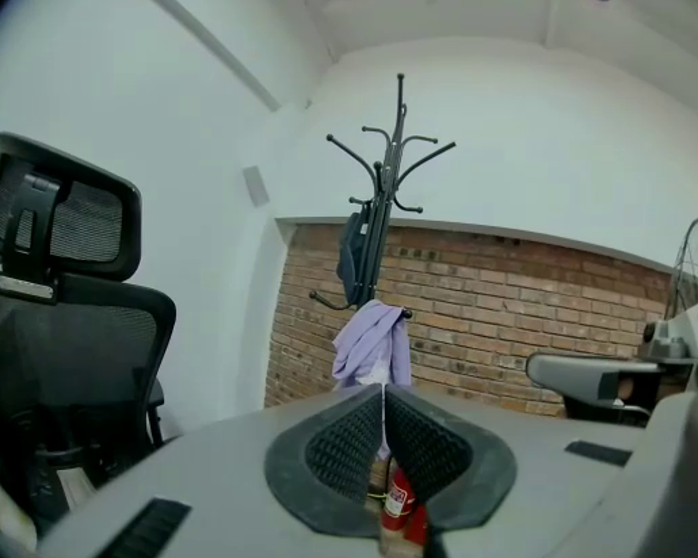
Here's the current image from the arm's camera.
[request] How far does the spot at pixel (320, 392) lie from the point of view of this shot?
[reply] 98.9 cm
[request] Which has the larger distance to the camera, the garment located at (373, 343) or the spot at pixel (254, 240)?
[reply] The spot at pixel (254, 240)
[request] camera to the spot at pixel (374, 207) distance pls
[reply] 53.7 cm
